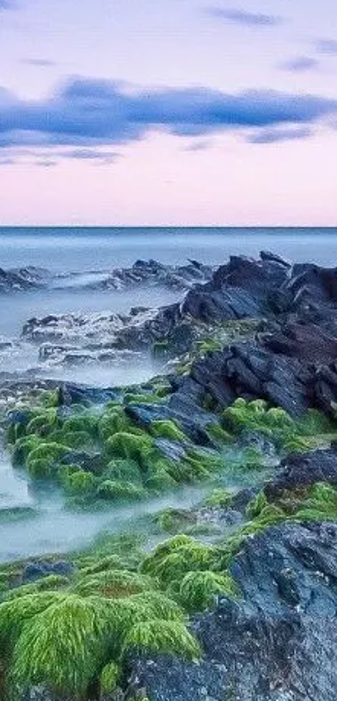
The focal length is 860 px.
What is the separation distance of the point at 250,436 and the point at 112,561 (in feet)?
21.4

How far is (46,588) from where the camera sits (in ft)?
29.5

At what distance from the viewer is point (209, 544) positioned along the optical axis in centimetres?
1044

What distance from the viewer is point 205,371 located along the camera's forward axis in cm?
1947

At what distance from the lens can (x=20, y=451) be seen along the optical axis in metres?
16.0

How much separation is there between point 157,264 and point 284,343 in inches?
1864

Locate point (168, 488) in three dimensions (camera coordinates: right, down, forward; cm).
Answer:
(0, 218, 1393)

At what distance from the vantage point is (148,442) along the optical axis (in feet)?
49.7

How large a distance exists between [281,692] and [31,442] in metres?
9.59

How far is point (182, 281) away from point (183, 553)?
4899 cm

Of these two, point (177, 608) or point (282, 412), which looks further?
point (282, 412)

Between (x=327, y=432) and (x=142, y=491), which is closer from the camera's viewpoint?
(x=142, y=491)

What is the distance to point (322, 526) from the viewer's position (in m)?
9.61

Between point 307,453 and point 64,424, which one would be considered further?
point 64,424

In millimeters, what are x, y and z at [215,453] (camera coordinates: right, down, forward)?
(858, 1853, 15840)

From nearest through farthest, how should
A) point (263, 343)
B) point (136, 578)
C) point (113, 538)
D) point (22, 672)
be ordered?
point (22, 672), point (136, 578), point (113, 538), point (263, 343)

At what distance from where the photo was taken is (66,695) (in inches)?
279

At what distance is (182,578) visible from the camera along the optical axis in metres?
8.73

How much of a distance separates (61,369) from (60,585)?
17.9 meters

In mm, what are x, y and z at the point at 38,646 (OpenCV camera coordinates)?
(-1048, 2385, 7224)

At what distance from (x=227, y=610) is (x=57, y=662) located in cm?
152

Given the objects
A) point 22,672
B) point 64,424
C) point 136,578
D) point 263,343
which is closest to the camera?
point 22,672

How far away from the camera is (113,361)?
28.1 meters
